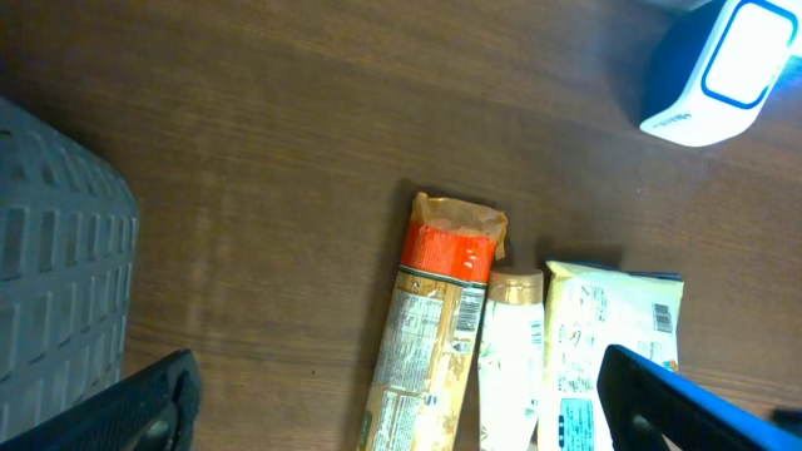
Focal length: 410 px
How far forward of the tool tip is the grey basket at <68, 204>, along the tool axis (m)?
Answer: roughly 0.101m
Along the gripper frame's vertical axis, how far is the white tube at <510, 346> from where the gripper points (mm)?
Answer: down: 185mm
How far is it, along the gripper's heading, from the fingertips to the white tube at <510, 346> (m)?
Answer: roughly 0.210m
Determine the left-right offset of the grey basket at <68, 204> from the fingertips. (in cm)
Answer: left: 15.5cm
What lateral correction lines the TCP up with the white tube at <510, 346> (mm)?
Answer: right: 97mm
